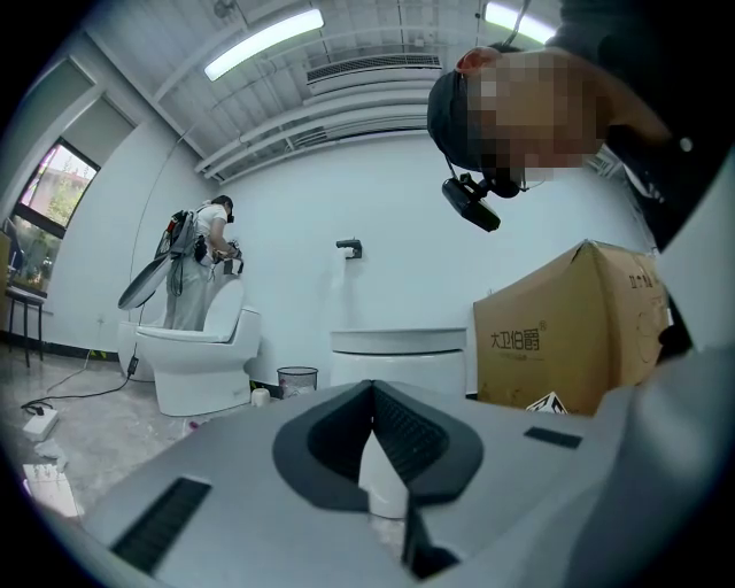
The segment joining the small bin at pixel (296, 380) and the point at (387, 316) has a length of 0.633 m.
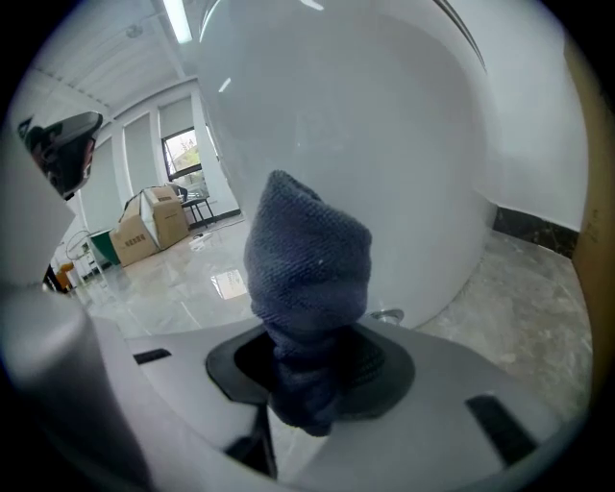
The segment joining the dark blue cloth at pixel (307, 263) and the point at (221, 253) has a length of 0.792 m.
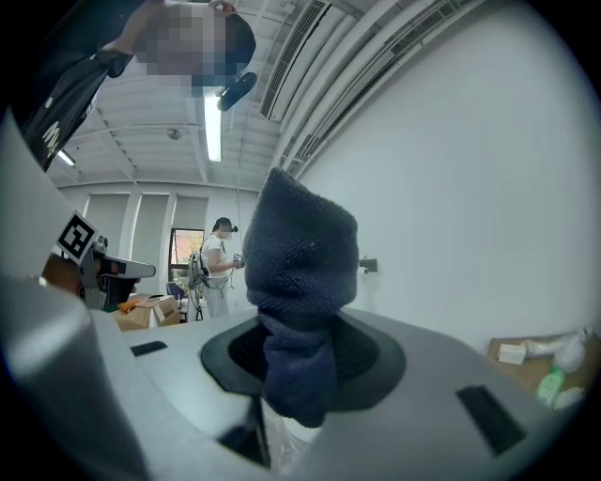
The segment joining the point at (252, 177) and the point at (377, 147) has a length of 2.428 m.
